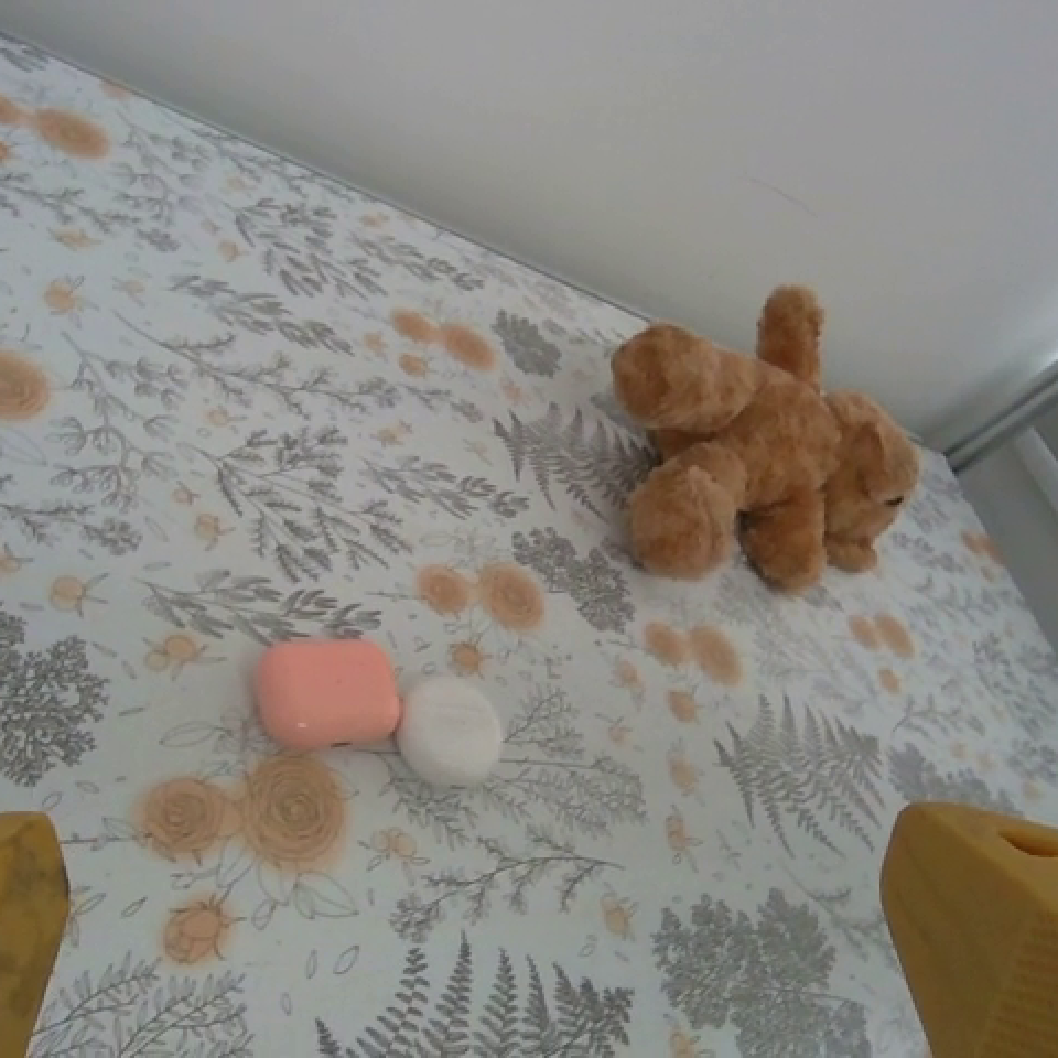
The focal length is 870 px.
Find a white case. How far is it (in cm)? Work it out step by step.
Pixel: (448, 730)
Endpoints: (449, 675), (449, 785)
Size in the image = 785 − 675 = 110 px
Real size ≈ 4.8 cm
Depth = focal length × real size ÷ size in the image = 870 × 4.8 ÷ 110 = 38.0 cm
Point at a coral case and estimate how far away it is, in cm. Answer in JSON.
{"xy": [327, 691], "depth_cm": 34.7}
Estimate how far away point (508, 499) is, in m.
0.507
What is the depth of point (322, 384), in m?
0.482
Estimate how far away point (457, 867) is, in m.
0.355
